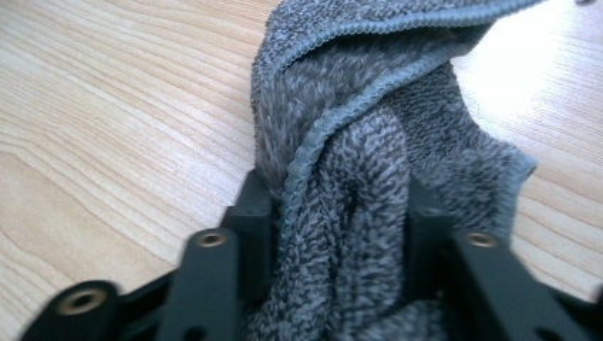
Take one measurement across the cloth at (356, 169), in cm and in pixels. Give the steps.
Actual size ≈ 8.2 cm
Edges: (258, 168), (531, 172)
Size in the image = sqrt((531 - 258)^2 + (172 - 168)^2) = 273 px
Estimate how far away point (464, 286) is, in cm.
5.9
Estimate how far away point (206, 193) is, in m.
0.119
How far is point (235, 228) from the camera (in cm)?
7.2
